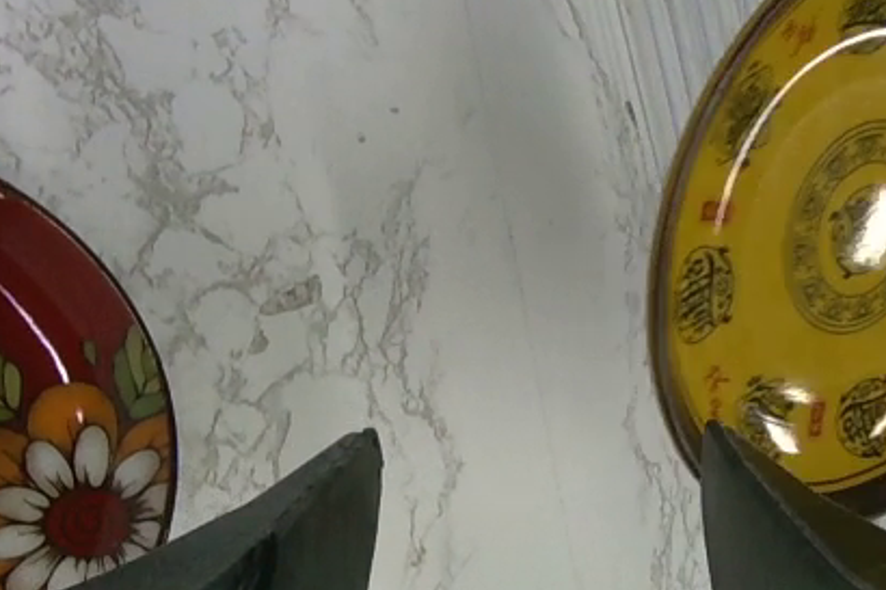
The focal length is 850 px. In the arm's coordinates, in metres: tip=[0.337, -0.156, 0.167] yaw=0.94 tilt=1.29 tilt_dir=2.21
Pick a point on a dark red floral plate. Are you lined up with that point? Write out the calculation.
Dark red floral plate: at (7, 452)
Going straight down, the gripper lands at: (180, 508)
Gap right in the picture ~ -0.051 m
Gap up in the picture ~ 0.010 m
Picture right, in the arm's axes = (cos(yaw), sin(yaw)) = (cos(0.94), sin(0.94)) = (0.590, 0.808)
Picture up, in the arm's axes = (-sin(yaw), cos(yaw)) = (-0.808, 0.590)
Move = gap right * picture right + gap up * picture up = -0.051 * (0.590, 0.808) + 0.010 * (-0.808, 0.590) = (-0.038, -0.035) m
Goal = tip + move = (0.337, -0.156) + (-0.038, -0.035) = (0.299, -0.191) m
Length of the move = sqrt((-0.038)**2 + (-0.035)**2) = 0.052 m
Lined up (within 0.02 m)? 0.052 >= 0.02, so no
